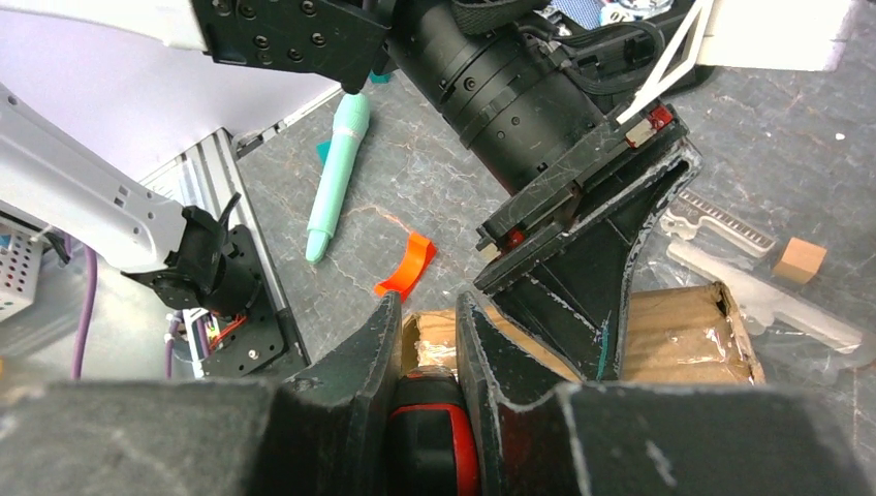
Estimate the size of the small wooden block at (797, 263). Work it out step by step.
Actual span: about 3.2 cm
Edge pixels: (790, 279), (808, 243)
Span in the image = sqrt((808 - 790)^2 + (279 - 243)^2) = 40 px
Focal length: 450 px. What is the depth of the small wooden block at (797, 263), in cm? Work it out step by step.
Depth = focal length * actual span / span in the image = 450 * 3.2 / 40 = 36.0 cm
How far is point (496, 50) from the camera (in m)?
0.196
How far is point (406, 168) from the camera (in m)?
0.551
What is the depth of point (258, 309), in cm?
50.8
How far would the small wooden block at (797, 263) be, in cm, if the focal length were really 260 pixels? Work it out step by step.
Depth = focal length * actual span / span in the image = 260 * 3.2 / 40 = 20.8 cm
